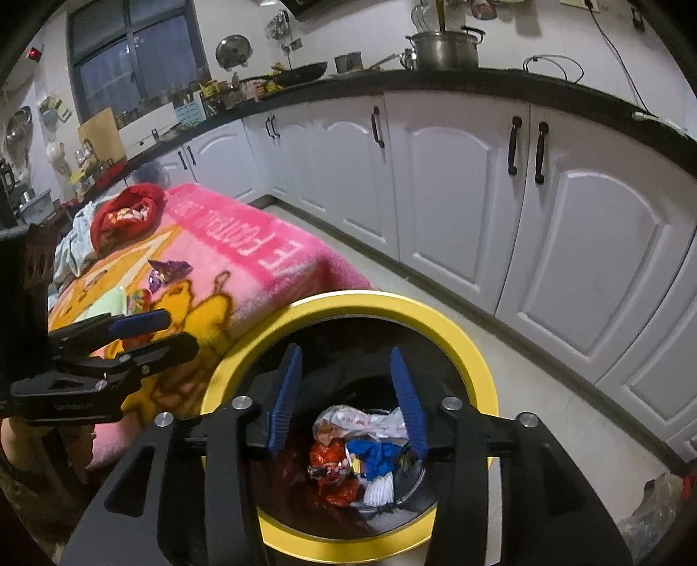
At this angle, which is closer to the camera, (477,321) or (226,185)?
(477,321)

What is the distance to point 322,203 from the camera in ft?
3.940

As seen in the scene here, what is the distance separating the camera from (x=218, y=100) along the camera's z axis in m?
1.499

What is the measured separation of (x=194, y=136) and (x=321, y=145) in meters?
0.951

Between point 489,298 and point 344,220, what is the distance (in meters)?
0.683

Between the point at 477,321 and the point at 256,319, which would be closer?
the point at 256,319

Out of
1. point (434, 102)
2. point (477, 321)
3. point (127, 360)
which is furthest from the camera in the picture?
point (477, 321)

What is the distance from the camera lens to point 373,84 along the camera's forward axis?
1.808 feet

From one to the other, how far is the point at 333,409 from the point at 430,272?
605 millimetres

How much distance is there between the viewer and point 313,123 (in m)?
0.873

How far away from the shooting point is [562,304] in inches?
18.74

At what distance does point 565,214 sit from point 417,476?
1.771 ft

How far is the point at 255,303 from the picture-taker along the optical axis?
26.9cm

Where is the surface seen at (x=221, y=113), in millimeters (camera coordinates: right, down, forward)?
(-944, -1310, 1559)

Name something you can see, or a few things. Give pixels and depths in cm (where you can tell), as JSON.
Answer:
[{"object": "purple wrapper", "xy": [168, 270], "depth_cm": 30.7}, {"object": "pink blanket", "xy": [262, 257], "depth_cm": 30.4}, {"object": "crumpled bag", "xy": [649, 518]}]

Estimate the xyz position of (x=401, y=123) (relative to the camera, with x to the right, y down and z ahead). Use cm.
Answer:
(14.3, -41.8, 59.0)

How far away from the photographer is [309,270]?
0.304 meters

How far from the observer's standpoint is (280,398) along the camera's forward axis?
0.079 metres
